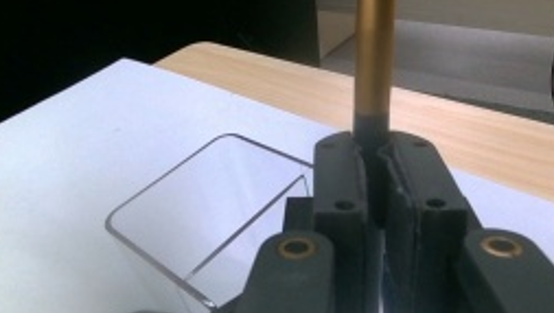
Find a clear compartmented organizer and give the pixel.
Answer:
[193, 211]

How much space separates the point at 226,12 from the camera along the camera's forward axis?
1.336m

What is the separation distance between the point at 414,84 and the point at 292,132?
1.423 meters

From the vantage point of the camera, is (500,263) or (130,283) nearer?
(500,263)

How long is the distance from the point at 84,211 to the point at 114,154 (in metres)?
0.067

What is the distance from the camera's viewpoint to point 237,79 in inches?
20.38

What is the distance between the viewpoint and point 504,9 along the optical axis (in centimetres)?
129.6

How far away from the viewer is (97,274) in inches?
11.71

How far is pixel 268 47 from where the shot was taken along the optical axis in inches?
55.45

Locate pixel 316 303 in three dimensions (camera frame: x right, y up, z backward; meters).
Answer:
(0.005, -0.018, -0.058)

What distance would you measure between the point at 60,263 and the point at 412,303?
286mm

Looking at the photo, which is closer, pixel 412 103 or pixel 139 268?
pixel 139 268

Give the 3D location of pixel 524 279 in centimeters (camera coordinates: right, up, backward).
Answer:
(3.2, -1.6, -5.9)

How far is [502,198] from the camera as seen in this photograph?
271 mm

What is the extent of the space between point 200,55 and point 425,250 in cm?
54.7

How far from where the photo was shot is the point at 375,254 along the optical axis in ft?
0.303

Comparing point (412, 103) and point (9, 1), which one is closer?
point (412, 103)

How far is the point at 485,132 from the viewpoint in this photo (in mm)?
356
